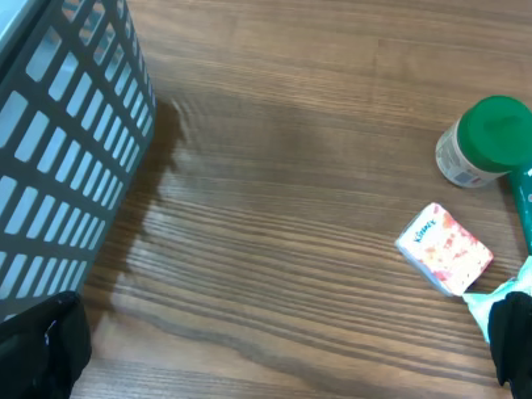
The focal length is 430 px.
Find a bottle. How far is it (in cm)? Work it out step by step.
Location: (487, 143)
Edges: (469, 109), (504, 174)
Span in the image = sqrt((504 - 469)**2 + (174 - 109)**2) = 74 px
True span ~ 6.5 cm
Depth = focal length * true span / span in the image = 430 * 6.5 / 74 = 37.8 cm
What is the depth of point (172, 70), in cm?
47.1
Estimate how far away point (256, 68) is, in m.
0.48
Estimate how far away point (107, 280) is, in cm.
40.2
